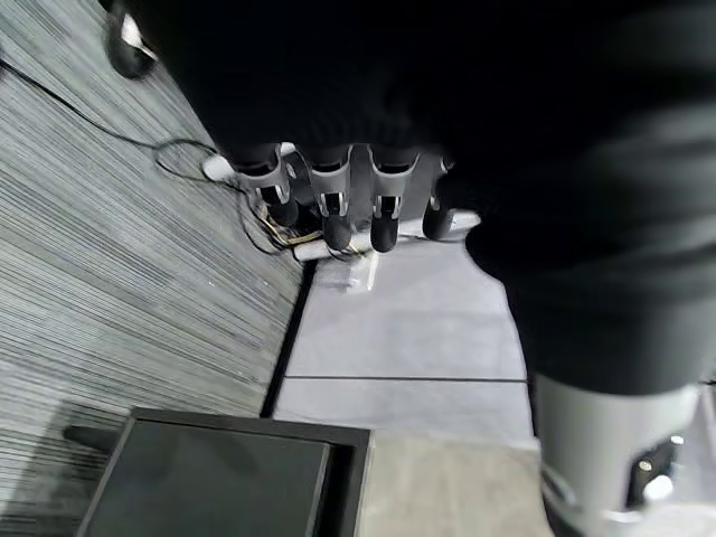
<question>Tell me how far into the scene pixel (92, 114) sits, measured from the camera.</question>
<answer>about 66.6 cm</answer>
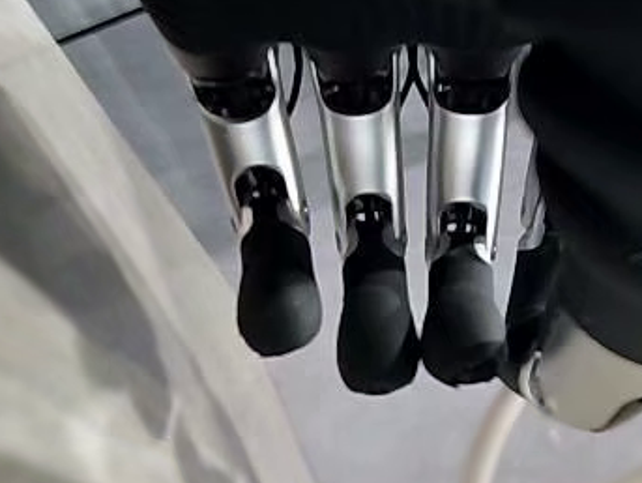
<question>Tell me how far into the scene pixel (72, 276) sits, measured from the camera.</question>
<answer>about 13.7 cm</answer>
